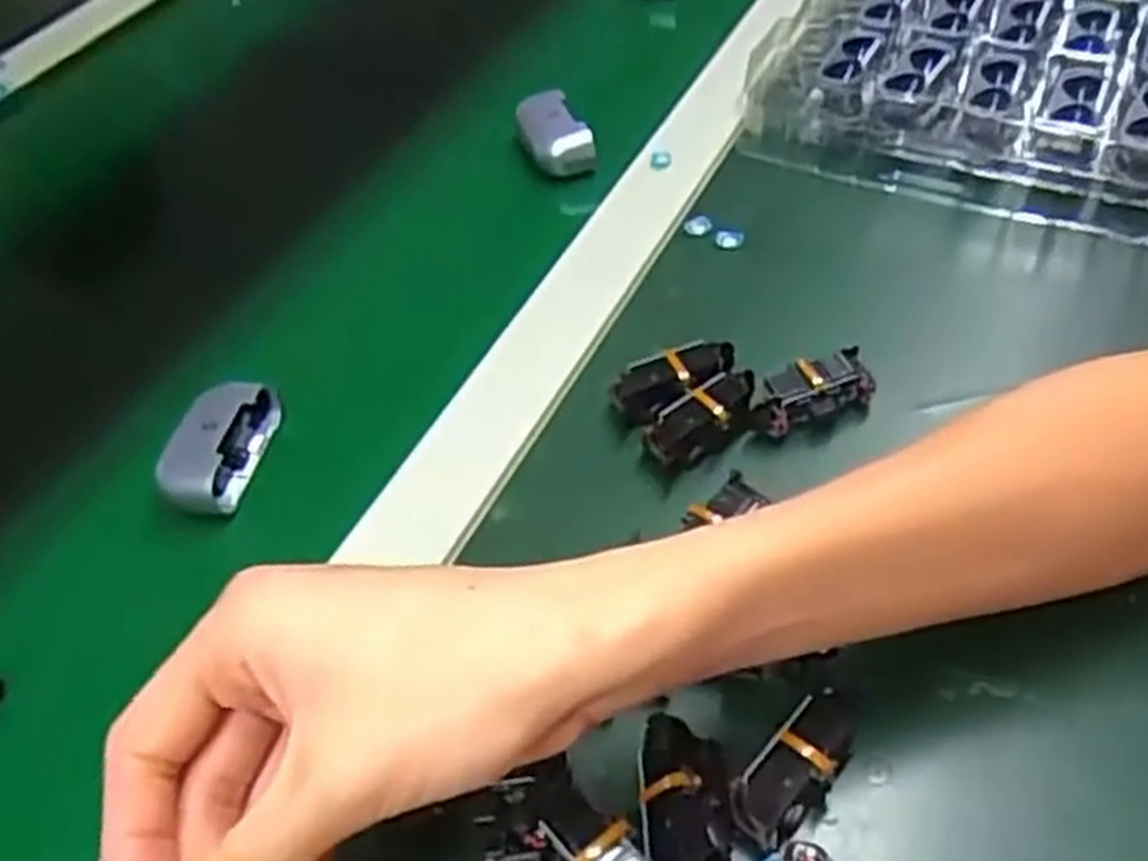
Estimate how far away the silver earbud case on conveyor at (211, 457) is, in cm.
42.4
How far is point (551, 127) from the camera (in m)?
0.55
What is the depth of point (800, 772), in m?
0.31
